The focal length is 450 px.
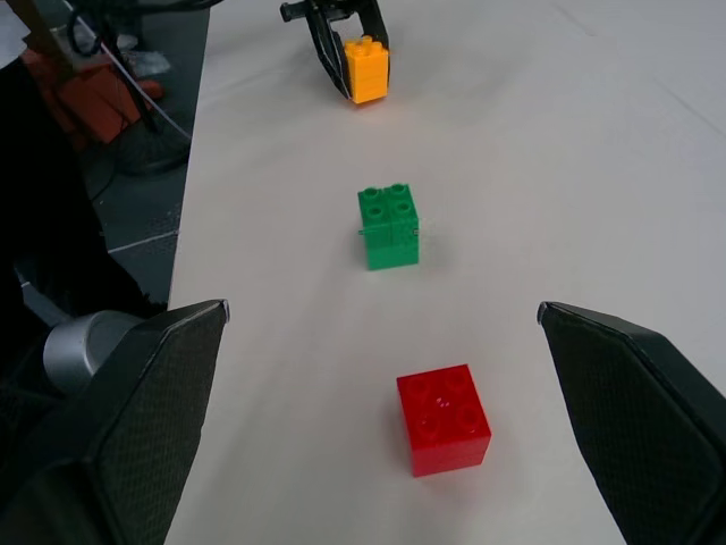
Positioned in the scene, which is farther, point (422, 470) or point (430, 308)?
point (430, 308)

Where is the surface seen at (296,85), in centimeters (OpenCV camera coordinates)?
(-5.6, -17.3, 41.3)

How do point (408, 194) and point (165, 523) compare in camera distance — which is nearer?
point (165, 523)

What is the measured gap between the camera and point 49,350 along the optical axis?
0.359 meters

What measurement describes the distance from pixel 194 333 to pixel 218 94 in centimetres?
40.1

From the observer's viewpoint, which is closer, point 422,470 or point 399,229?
point 422,470

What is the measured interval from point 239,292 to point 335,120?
0.179 meters

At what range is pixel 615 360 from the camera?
0.074 metres

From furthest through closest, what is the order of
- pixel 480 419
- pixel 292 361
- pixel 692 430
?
1. pixel 292 361
2. pixel 480 419
3. pixel 692 430

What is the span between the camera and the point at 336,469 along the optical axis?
193 mm

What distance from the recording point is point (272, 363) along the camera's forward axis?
9.07 inches

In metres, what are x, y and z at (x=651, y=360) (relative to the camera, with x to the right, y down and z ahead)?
(0.045, 0.014, 0.068)

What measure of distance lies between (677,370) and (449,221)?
220 millimetres

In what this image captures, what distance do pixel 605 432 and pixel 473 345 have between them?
5.82 inches

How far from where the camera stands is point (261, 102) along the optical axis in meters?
0.403

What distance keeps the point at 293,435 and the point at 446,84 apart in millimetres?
317

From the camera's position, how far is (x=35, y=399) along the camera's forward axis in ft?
1.077

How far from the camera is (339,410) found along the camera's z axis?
210 millimetres

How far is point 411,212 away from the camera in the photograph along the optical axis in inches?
9.38

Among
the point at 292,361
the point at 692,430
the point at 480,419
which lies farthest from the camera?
the point at 292,361

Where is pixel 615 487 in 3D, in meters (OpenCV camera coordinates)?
(0.043, 0.036, 0.074)

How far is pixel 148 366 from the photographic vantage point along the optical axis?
0.066 metres

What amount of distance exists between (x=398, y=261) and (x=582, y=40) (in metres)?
0.326
